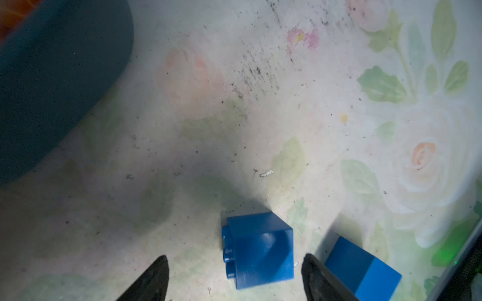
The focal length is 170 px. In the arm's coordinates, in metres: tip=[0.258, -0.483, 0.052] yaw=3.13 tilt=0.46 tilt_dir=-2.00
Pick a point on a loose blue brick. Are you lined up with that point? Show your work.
Loose blue brick: at (258, 250)
Going straight down, the gripper lands at: (226, 235)
Gap right in the picture: about 0.016 m
Gap up in the picture: about 0.001 m
Picture right, in the arm's axes = (cos(yaw), sin(yaw)) = (cos(3.13), sin(3.13)) = (-1.000, 0.012)
Picture up, in the arm's axes = (-sin(yaw), cos(yaw)) = (-0.012, -1.000)
Move = gap right * picture right + gap up * picture up = 0.016 * (-1.000, 0.012) + 0.001 * (-0.012, -1.000) = (-0.016, -0.001) m
New position = tip + move = (0.258, -0.483) + (-0.016, -0.001) = (0.242, -0.484) m
Distance to move = sqrt((-0.016)^2 + (-0.001)^2) = 0.016 m
Lined up (within 0.02 m)? 0.016 < 0.02, so yes
